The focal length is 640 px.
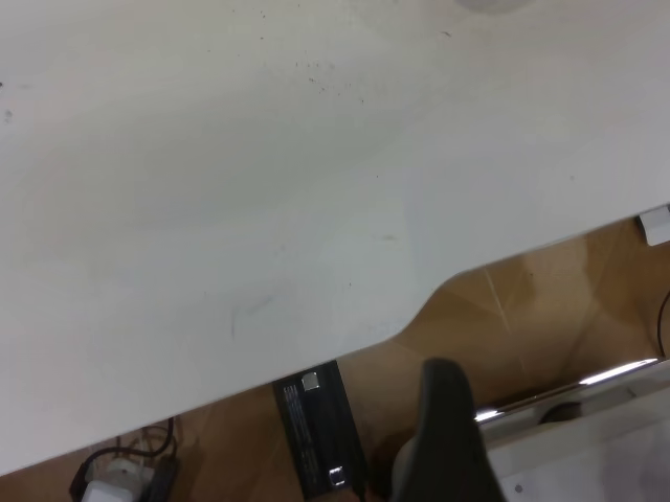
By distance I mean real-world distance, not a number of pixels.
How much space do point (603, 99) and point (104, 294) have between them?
34.5 centimetres

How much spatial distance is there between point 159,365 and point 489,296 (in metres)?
0.964

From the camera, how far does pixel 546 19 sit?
1.433 ft

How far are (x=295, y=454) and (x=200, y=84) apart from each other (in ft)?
2.819

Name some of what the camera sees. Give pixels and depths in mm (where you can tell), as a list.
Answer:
- black box (319, 440): 1147 mm
- silver rail (586, 382)

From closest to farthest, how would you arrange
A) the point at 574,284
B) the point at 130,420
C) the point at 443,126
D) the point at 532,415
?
the point at 130,420
the point at 443,126
the point at 532,415
the point at 574,284

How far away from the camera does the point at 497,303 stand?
4.143ft

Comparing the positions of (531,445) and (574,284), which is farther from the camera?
(574,284)

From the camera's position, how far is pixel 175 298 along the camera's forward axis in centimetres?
39.3

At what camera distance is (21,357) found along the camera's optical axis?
1.255 feet

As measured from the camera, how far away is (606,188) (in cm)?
42.0

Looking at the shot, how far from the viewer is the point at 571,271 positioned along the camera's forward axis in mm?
1280

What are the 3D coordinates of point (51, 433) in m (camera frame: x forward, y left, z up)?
(0.377, 0.169, -0.102)

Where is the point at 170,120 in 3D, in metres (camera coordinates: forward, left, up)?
(0.411, 0.109, 0.088)

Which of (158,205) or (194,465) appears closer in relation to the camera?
(158,205)

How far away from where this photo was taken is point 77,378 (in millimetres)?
382

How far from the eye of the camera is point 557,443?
2.428 ft

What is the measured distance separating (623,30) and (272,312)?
303mm
